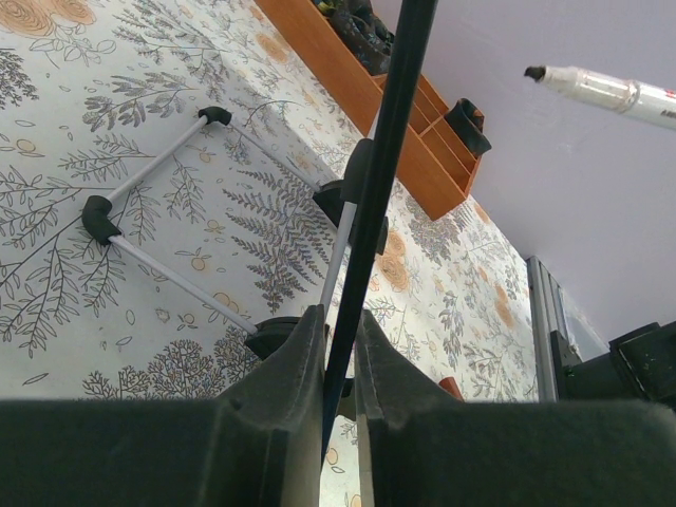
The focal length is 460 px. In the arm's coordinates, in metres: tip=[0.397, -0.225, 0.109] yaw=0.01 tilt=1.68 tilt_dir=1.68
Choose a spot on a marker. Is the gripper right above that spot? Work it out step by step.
Marker: at (640, 100)
Spot straight below the gripper: (183, 432)
Error right in the image ≈ 0.021 m
Error up in the image ≈ 0.026 m
Image right, in the arm's axes = (cos(yaw), sin(yaw)) = (cos(0.01), sin(0.01)) = (1.000, 0.010)
Image up, in the arm's axes = (-sin(yaw), cos(yaw)) = (-0.010, 1.000)
Move = error right × image right + error up × image up = 0.021 × (1.000, 0.010) + 0.026 × (-0.010, 1.000) = (0.021, 0.026) m
New position = tip + move = (0.397, -0.225) + (0.021, 0.026) = (0.418, -0.199) m
Length of the move = √(0.021² + 0.026²) = 0.033 m
Lined up (within 0.02 m)? 0.033 ≥ 0.02, so no
